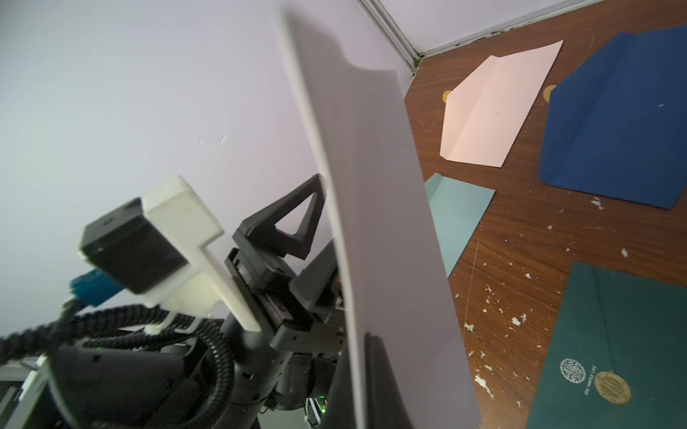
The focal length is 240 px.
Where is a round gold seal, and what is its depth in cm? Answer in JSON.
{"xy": [612, 388], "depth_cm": 23.9}
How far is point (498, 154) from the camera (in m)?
0.430
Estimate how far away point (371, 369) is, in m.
0.067
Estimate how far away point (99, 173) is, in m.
0.464
